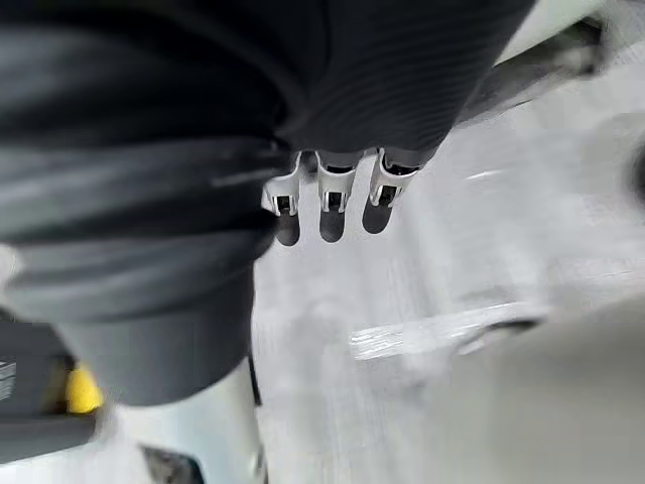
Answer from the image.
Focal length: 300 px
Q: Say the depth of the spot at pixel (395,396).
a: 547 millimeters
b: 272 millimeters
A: a
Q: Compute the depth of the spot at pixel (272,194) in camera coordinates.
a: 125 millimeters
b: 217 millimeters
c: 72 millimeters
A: a
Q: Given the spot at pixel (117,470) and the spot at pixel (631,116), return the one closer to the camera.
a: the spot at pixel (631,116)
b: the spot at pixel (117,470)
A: a
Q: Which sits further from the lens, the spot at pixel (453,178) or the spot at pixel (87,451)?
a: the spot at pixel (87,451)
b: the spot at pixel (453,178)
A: a
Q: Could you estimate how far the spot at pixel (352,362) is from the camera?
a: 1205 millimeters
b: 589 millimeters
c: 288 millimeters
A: b
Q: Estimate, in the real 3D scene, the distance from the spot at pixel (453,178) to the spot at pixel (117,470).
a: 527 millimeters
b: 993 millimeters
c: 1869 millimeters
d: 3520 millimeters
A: b
